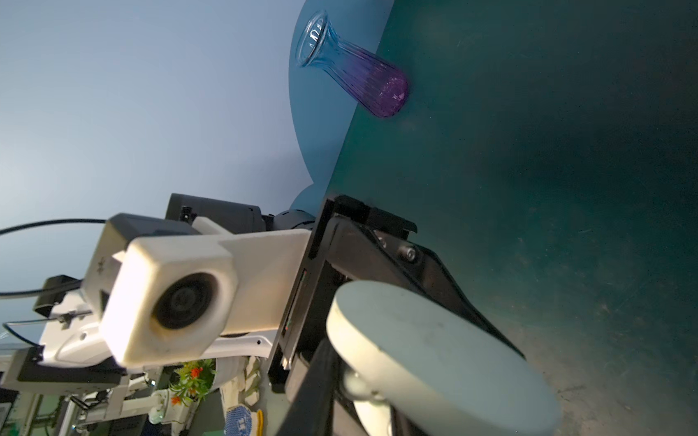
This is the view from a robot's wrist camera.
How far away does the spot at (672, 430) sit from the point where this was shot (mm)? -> 231 millimetres.
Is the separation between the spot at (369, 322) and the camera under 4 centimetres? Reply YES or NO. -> NO.
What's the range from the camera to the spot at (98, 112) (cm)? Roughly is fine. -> 52 centimetres.
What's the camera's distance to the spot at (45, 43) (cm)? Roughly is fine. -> 46 centimetres.
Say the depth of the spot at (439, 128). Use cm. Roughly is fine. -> 48 centimetres.
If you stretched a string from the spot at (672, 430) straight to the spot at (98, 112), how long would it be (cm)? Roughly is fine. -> 86 centimetres.
